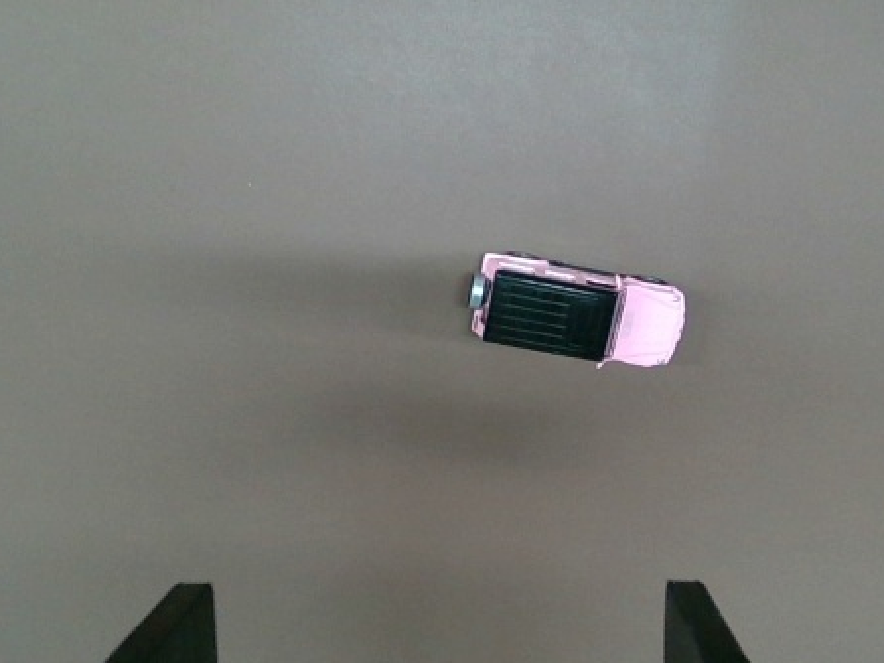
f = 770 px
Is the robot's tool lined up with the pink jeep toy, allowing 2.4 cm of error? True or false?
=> False
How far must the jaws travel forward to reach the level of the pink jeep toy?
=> Around 26.8 cm to go.
